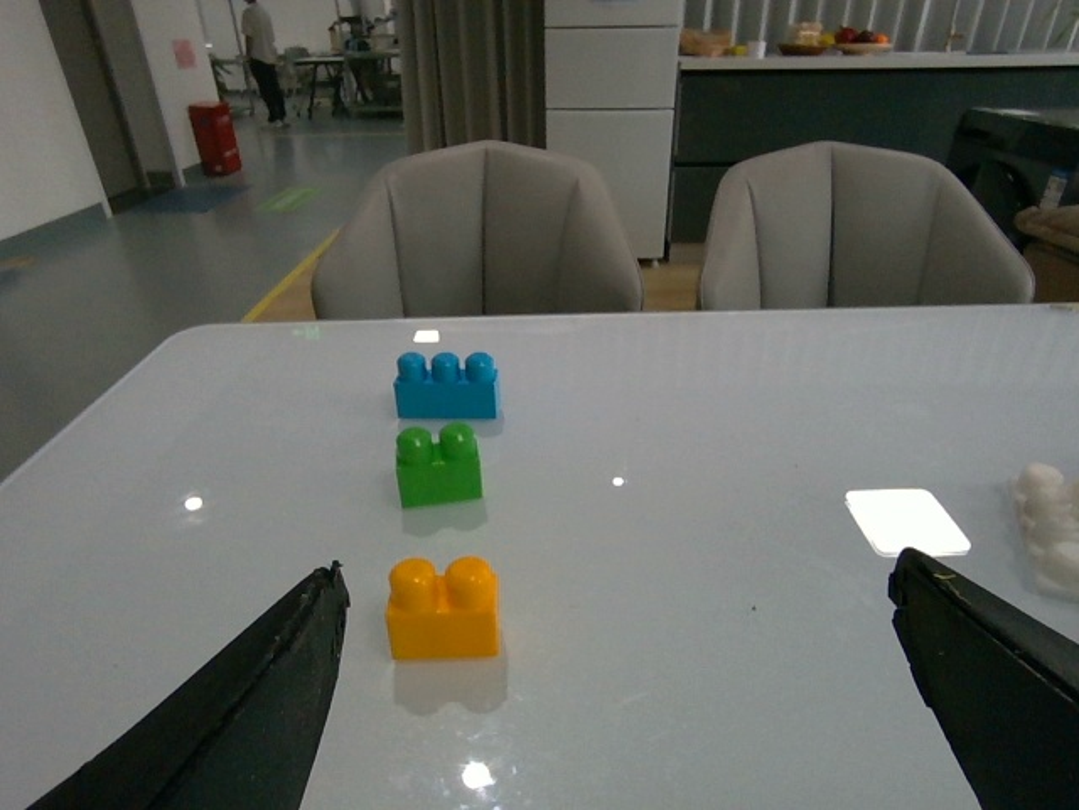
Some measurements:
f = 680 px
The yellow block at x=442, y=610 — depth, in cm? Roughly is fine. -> Somewhere near 38 centimetres.
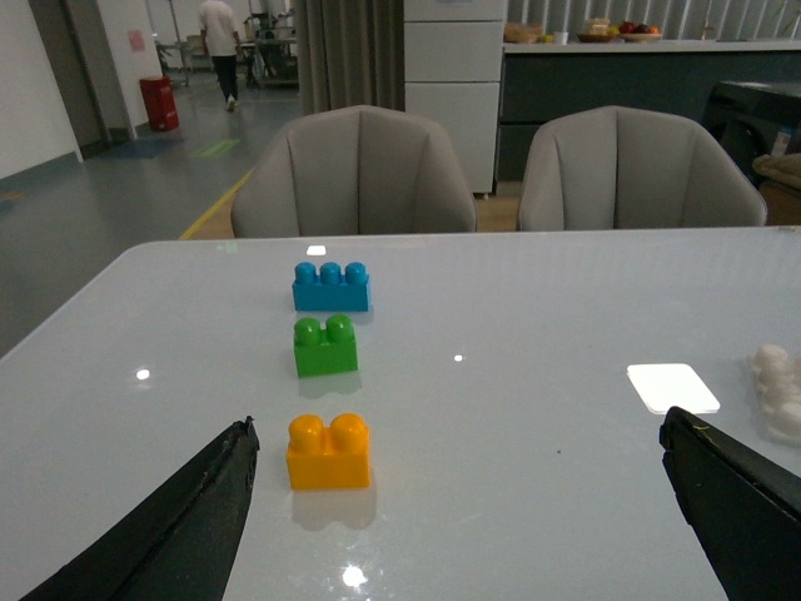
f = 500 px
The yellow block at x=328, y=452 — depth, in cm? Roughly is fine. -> Somewhere near 38 centimetres.
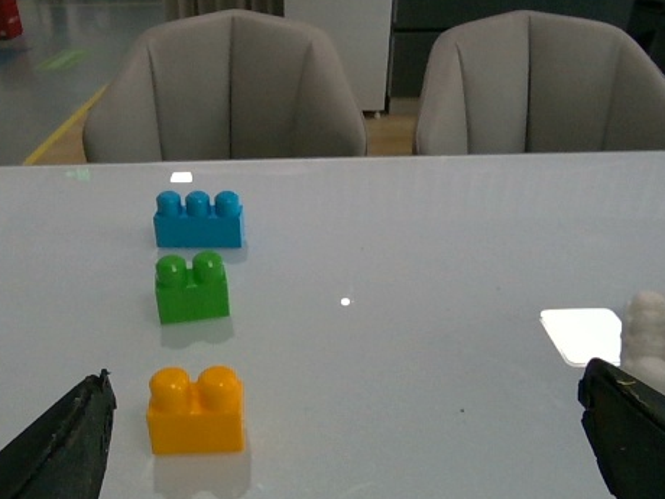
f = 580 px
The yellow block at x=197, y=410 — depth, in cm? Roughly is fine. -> Somewhere near 38 centimetres.
